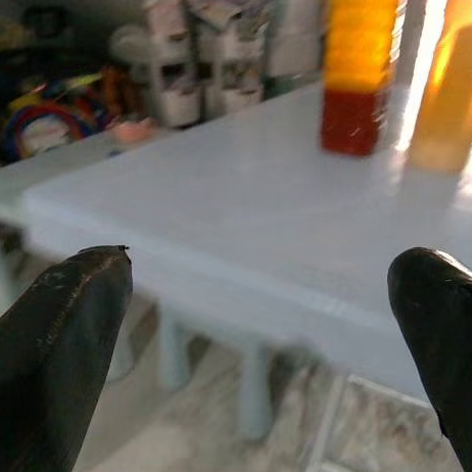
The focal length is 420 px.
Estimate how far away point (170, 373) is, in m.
1.012
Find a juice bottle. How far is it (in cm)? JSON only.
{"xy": [357, 72], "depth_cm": 37.0}
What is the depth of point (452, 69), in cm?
33.4
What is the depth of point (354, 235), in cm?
27.1
